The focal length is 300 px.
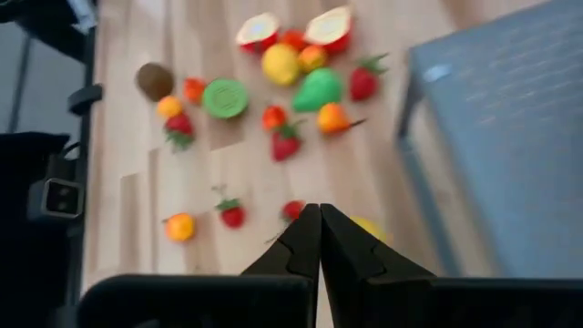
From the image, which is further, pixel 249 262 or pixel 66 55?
pixel 66 55

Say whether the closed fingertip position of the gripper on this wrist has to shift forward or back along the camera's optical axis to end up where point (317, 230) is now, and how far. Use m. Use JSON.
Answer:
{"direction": "back", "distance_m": 0.028}

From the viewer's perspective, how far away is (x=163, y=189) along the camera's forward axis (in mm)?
362

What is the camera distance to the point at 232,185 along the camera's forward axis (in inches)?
13.38

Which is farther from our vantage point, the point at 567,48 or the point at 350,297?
the point at 567,48

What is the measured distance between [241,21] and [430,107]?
1.078 ft

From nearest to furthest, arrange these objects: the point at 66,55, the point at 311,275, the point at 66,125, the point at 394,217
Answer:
1. the point at 311,275
2. the point at 394,217
3. the point at 66,125
4. the point at 66,55

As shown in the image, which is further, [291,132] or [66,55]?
[66,55]

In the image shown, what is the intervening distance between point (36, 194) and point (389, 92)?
1.374 ft

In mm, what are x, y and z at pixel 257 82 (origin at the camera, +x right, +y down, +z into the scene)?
(-44, -106, 375)

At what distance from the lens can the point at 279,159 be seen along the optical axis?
330 millimetres

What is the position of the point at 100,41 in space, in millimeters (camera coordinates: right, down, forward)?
(-313, -204, 481)

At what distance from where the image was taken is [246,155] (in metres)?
0.347

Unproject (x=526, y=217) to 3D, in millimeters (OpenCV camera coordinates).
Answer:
(113, 25, 141)

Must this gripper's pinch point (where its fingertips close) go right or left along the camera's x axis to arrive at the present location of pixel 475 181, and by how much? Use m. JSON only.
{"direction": "right", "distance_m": 0.084}

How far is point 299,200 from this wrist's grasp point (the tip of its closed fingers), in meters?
0.206

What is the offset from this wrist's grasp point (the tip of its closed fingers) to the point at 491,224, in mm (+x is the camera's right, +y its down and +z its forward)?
(87, 10, 35)

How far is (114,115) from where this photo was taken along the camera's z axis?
0.422 metres

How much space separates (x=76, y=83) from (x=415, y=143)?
20.05 inches

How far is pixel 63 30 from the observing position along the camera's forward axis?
20.38 inches

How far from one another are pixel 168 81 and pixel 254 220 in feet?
0.746

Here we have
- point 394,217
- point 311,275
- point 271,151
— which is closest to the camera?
point 311,275

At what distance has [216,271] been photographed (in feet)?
1.028

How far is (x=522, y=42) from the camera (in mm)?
168

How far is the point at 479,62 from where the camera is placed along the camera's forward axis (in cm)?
17.0

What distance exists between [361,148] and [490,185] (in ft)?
0.557

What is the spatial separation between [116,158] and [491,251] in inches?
16.60
